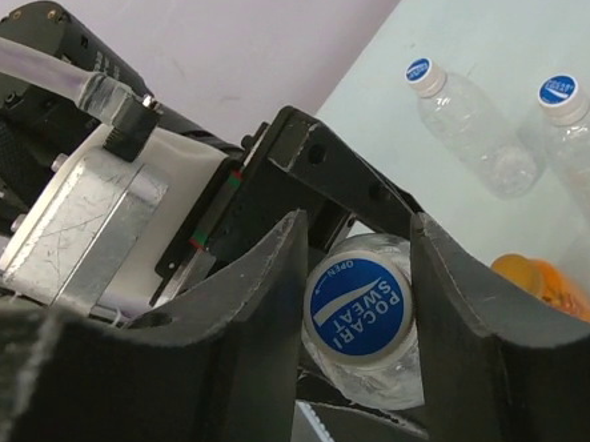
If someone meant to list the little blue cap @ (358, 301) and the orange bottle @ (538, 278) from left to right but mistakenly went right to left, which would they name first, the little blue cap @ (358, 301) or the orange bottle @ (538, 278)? The orange bottle
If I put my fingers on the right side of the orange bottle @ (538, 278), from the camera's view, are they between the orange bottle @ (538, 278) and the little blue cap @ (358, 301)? No
